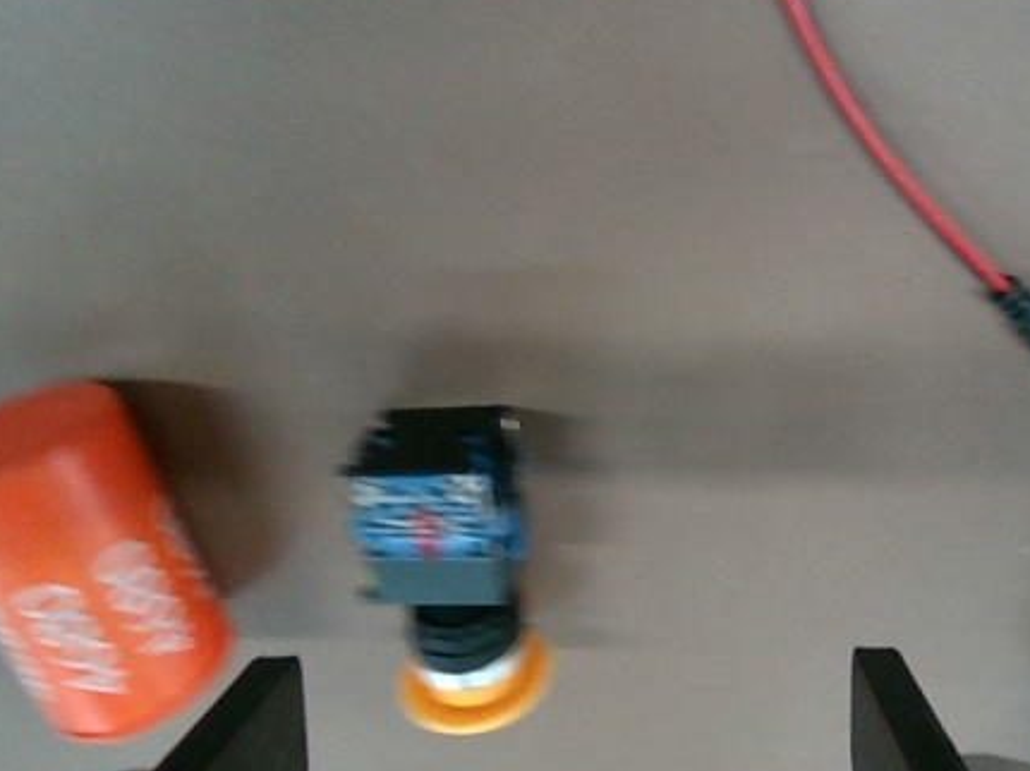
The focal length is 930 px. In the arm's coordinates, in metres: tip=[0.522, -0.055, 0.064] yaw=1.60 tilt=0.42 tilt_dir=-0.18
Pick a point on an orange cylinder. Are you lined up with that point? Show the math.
Orange cylinder: pixel (41, 504)
Where the gripper would land: (627, 430)
Offset right in the image ≈ -0.129 m
Offset up in the image ≈ -0.001 m
Image right, in the arm's axes = (cos(yaw), sin(yaw)) = (cos(1.60), sin(1.60)) = (-0.029, 1.000)
Image up, in the arm's axes = (-sin(yaw), cos(yaw)) = (-1.000, -0.029)
Move = offset right × image right + offset up × image up = -0.129 × (-0.029, 1.000) + (-0.001) × (-1.000, -0.029) = (0.005, -0.129) m
Goal = tip + move = (0.522, -0.055) + (0.005, -0.129) = (0.527, -0.184) m
Length of the move = √(0.005² + (-0.129)²) = 0.129 m
Lined up (within 0.02 m)? 0.129 ≥ 0.02, so no
